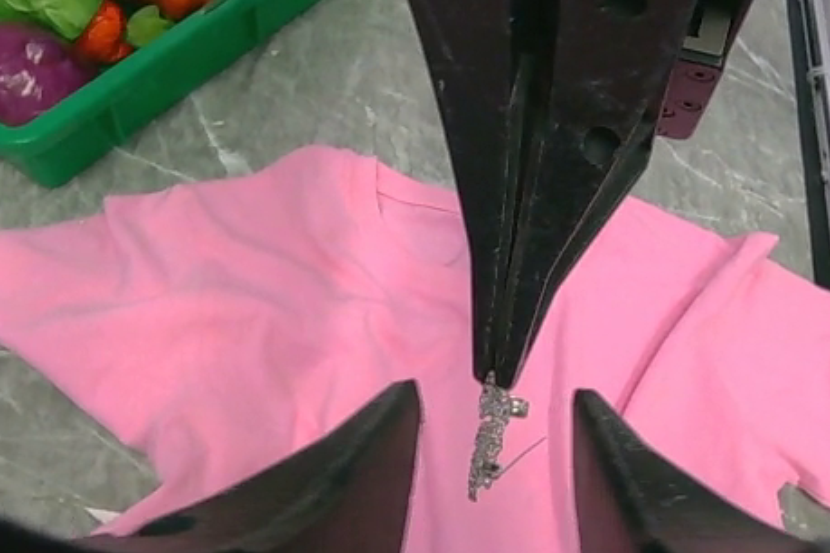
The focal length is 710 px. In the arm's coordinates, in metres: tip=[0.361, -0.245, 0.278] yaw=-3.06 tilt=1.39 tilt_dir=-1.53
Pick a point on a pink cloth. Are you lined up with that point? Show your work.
Pink cloth: pixel (217, 318)
Spot straight below the gripper: (466, 459)
Error right in the image ≈ -0.121 m
Error up in the image ≈ 0.137 m
Image right, in the arm's axes = (cos(yaw), sin(yaw)) = (cos(-3.06), sin(-3.06)) = (-0.997, -0.082)
Image up, in the arm's axes = (-sin(yaw), cos(yaw)) = (0.082, -0.997)
Move = error right · image right + error up · image up = -0.121 · (-0.997, -0.082) + 0.137 · (0.082, -0.997) = (0.132, -0.127) m
Target = tip + move = (0.361, -0.245) + (0.132, -0.127) = (0.493, -0.372) m
Distance to move = √(0.132² + (-0.127)²) = 0.183 m
Lined up (within 0.02 m)? 0.183 ≥ 0.02, so no
